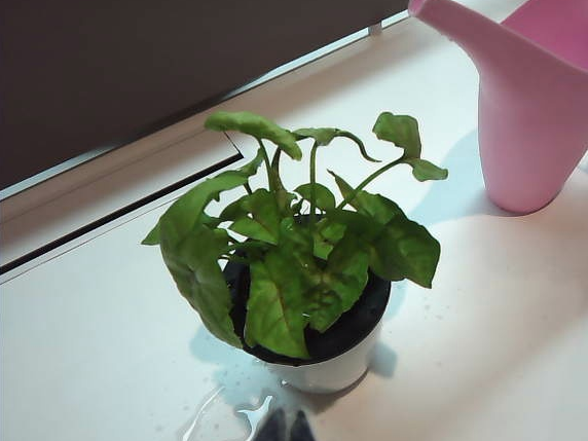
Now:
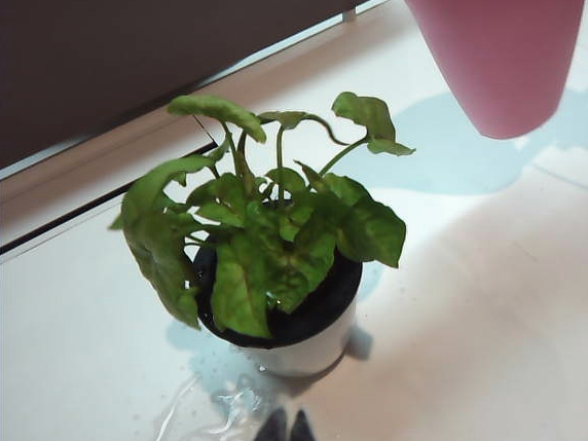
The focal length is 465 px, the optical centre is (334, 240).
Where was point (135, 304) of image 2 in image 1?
[159, 314]
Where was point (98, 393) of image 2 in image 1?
[121, 402]
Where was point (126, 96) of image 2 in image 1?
[154, 107]
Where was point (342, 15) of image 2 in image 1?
[368, 29]
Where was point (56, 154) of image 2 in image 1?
[82, 163]
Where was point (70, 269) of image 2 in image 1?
[96, 278]
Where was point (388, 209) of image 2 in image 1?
[421, 227]
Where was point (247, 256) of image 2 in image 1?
[281, 274]
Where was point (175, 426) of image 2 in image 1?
[197, 438]
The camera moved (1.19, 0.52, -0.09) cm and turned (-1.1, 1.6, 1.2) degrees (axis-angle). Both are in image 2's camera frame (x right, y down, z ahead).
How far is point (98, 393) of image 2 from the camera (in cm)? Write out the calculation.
Match in image 1: (121, 402)
Lens distortion: small
With the camera's turn undone = (121, 402) rotated by (1.1, -1.6, -1.2) degrees = (110, 399)
Parallax in x = 110 - 98 = 12 px
Pixels from centre = 110 - 334 = -224 px
Depth = (focal length × move right - pixels from centre × move ahead) / parallax = (465 × 1.19 - (-224) × (-0.09)) / 12 = (553.35 - 20.16) / 12 = 533.19 / 12 = 44.4 cm
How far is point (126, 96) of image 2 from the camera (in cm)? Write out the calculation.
Match in image 1: (154, 107)
Lens distortion: small
With the camera's turn undone = (154, 107) rotated by (1.1, -1.6, -1.2) degrees = (135, 100)
Parallax in x = 135 - 126 = 9 px, too small to triangulate
Depth ≈ 66.3 cm
